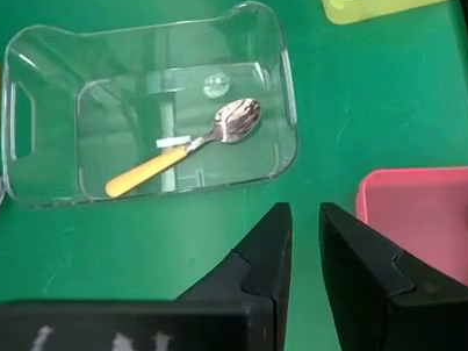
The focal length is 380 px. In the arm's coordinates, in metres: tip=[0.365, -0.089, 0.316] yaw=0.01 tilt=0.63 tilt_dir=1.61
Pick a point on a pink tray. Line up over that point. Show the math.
Pink tray: at (416, 202)
Spot straight below the gripper: (291, 251)
Offset right in the picture ≈ 0.141 m
Offset up in the picture ≈ 0.055 m
Picture right, in the arm's axes = (cos(yaw), sin(yaw)) = (cos(0.01), sin(0.01)) = (1.000, 0.010)
Picture up, in the arm's axes = (-sin(yaw), cos(yaw)) = (-0.010, 1.000)
Move = offset right × picture right + offset up × picture up = 0.141 × (1.000, 0.010) + 0.055 × (-0.010, 1.000) = (0.140, 0.056) m
Target = tip + move = (0.365, -0.089) + (0.140, 0.056) = (0.505, -0.033) m
Distance to move = √(0.140² + 0.056²) = 0.151 m
Lined up to begin with (within 0.02 m)? 0.151 ≥ 0.02, so no
